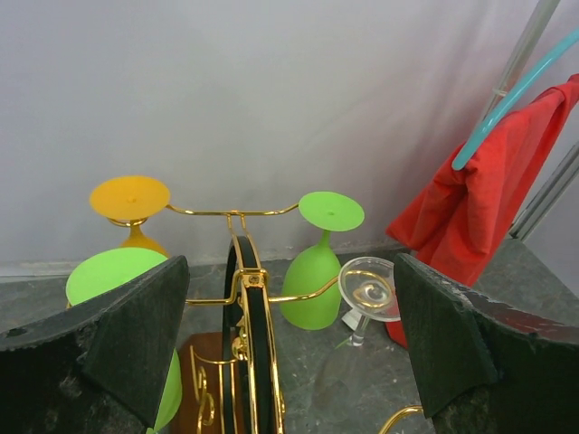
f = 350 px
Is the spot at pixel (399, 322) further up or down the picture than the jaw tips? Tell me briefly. In the picture, the spot at pixel (399, 322) appears further down.
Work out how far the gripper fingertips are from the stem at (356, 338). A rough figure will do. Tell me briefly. 9 inches away.
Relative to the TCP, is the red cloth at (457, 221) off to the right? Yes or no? yes
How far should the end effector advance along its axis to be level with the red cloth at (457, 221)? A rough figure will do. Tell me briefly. 7 inches or so.
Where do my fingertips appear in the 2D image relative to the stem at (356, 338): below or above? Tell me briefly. In the 2D image, the fingertips are above the stem at (356, 338).
